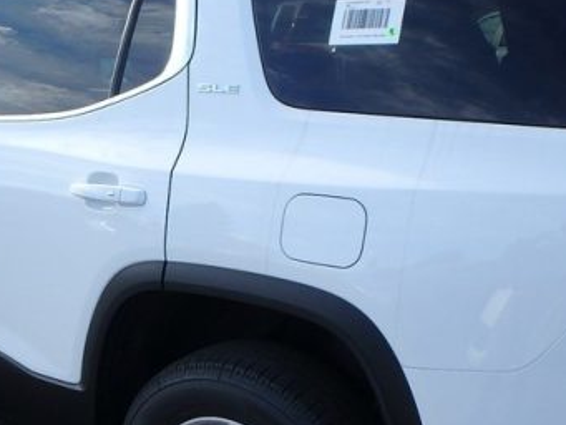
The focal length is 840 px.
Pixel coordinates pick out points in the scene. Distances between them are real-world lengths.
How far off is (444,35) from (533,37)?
7.6 inches

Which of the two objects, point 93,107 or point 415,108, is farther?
point 93,107

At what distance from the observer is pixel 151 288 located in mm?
2124

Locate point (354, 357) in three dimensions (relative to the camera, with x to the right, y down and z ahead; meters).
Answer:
(0.16, 0.33, 1.91)

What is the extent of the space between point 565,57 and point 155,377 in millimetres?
1279

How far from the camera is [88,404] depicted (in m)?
2.33

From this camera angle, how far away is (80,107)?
2377mm

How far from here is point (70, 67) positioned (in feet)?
8.06

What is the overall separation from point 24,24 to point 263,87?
962 mm

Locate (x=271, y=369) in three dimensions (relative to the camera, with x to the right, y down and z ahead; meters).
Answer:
(-0.03, 0.38, 2.01)

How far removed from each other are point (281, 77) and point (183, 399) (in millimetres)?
835

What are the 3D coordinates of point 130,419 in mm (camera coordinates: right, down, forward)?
(-415, 561, 2219)

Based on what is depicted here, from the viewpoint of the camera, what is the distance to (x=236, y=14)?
216cm

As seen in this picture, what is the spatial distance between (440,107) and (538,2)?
0.29 m

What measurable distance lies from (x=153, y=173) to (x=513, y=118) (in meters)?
0.88

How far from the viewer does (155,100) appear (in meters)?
2.21

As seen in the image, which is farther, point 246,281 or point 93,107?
point 93,107

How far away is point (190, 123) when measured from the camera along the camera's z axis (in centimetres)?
214

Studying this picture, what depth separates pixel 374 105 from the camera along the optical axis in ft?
6.33

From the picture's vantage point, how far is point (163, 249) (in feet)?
6.89
